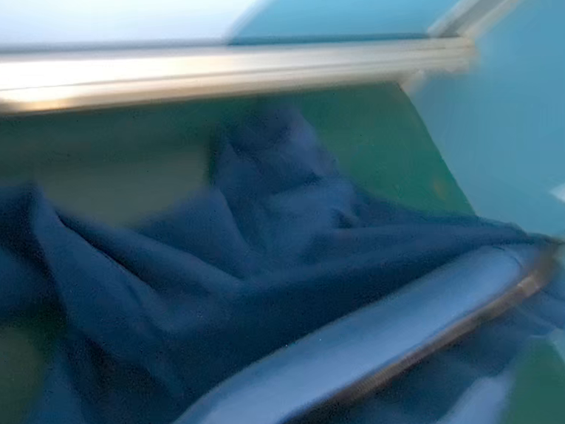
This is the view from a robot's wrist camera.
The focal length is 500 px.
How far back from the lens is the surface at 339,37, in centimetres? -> 66.8 centimetres
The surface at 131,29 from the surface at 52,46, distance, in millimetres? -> 80 millimetres
